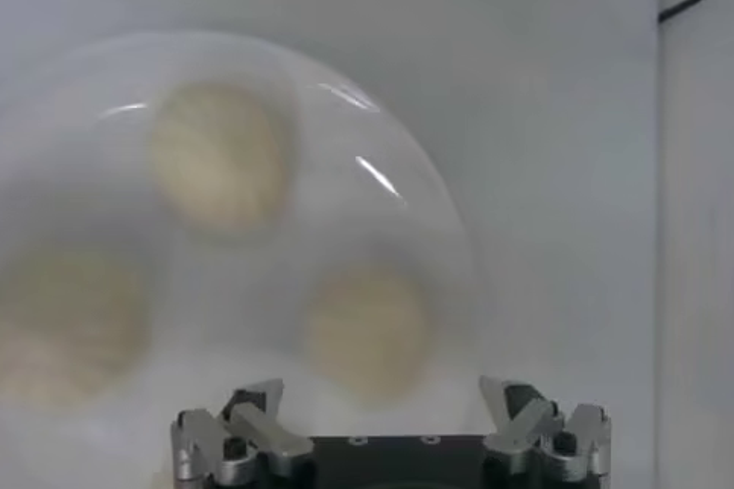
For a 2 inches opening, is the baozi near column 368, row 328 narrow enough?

Nope

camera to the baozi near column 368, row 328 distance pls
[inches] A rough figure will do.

Depth: 12 inches.

